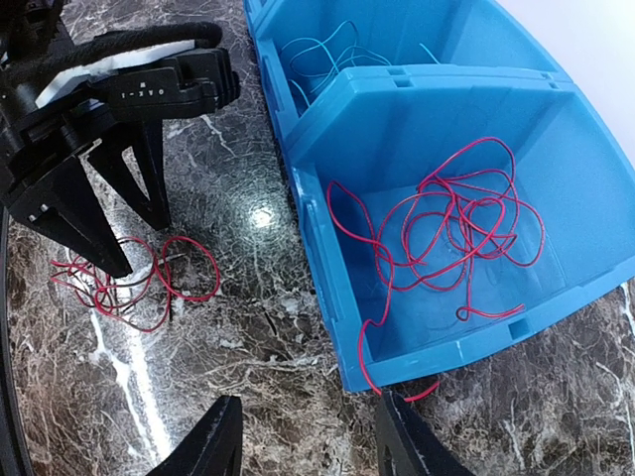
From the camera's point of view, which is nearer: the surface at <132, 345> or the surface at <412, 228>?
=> the surface at <132, 345>
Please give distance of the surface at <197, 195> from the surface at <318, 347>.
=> roughly 6.0 inches
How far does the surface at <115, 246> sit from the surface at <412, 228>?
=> roughly 8.2 inches
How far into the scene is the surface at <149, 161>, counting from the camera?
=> roughly 7.4 inches
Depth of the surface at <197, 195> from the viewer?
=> roughly 10.4 inches
